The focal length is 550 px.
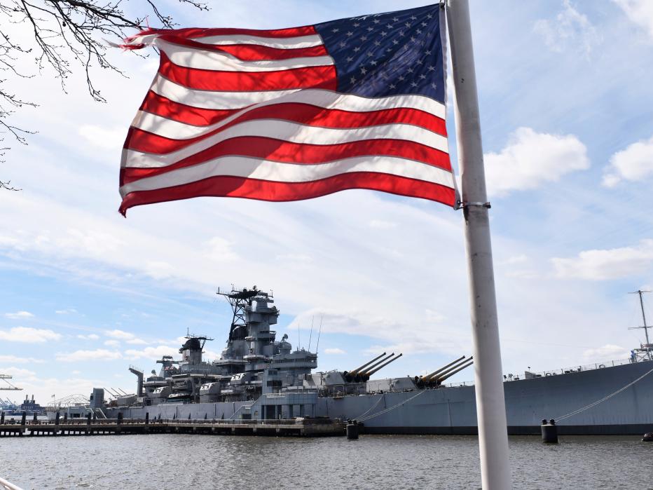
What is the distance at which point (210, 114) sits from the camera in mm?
5140

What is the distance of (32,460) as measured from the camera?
37.2 m

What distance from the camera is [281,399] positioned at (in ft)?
172

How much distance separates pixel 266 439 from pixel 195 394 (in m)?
24.1

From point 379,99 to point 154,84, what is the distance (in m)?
2.07

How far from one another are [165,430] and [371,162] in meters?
69.6

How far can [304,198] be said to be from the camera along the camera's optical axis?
4.81 meters

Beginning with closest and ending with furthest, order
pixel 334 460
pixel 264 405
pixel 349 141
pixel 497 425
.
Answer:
pixel 497 425 < pixel 349 141 < pixel 334 460 < pixel 264 405

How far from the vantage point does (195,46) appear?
199 inches

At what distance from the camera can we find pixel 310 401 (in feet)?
171

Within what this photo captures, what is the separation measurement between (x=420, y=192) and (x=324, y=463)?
26.9 meters

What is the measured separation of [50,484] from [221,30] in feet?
86.3

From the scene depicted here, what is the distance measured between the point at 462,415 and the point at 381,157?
3921 centimetres

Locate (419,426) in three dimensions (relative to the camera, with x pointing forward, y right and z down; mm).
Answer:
(43537, 7403, 14436)

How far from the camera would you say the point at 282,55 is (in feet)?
16.4

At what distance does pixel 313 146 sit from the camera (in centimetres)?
493

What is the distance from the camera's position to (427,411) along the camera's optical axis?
4285 centimetres

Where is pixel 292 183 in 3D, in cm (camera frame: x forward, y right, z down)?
(492, -30, -55)

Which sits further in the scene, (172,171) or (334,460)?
(334,460)

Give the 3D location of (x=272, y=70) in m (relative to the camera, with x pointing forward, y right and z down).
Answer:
(5.01, -0.48, -1.58)

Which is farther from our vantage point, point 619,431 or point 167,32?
point 619,431

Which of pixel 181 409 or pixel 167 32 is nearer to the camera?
pixel 167 32

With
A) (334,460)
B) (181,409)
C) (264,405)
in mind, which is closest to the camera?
(334,460)
